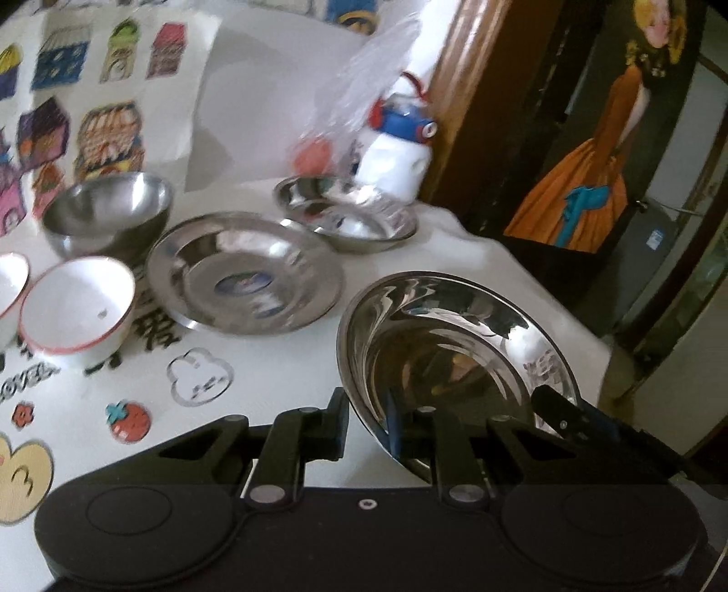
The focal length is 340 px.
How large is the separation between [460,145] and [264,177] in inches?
12.44

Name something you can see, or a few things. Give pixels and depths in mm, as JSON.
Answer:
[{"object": "shallow steel dish", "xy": [346, 219], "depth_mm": 380}, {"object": "table", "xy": [282, 378], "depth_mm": 209}]

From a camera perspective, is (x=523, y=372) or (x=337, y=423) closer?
(x=337, y=423)

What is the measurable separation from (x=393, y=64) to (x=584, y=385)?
42.9 cm

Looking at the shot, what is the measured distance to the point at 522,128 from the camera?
0.586 m

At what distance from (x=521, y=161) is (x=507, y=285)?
1.430ft

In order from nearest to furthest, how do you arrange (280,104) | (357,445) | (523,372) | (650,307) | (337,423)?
(337,423) < (357,445) < (523,372) < (280,104) < (650,307)

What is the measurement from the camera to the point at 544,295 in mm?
410

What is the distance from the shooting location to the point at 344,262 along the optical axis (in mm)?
328

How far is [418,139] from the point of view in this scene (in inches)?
16.22

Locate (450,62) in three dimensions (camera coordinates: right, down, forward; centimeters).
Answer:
(13.0, -39.3, 41.2)

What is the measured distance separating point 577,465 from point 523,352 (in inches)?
6.56

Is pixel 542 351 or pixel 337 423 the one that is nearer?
pixel 337 423

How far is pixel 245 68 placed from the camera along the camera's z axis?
0.997 ft

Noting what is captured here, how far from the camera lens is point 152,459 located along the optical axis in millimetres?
62

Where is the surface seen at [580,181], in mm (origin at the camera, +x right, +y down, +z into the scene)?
(598, -372, 761)

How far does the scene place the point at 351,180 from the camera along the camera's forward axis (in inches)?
16.50

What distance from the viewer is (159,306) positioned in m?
0.217
